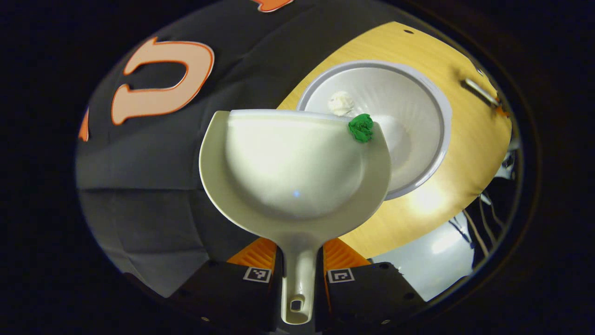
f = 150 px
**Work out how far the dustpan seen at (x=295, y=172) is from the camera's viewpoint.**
13.2 cm

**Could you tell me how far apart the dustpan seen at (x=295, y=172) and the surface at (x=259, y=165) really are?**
3.3 cm

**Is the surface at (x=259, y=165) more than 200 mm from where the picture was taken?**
no

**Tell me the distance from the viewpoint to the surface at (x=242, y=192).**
12.5 cm

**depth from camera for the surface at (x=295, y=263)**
8.8 cm

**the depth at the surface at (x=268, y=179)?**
12.9 cm

